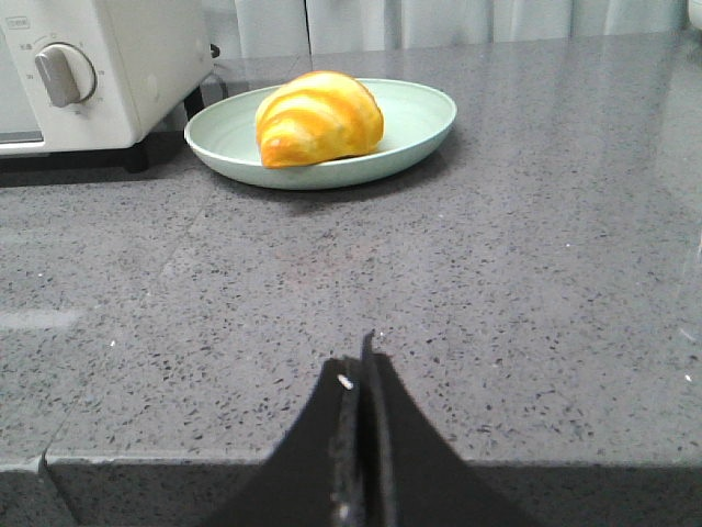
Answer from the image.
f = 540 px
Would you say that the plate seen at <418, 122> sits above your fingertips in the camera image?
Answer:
yes
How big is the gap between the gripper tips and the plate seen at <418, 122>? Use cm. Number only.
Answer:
33.3
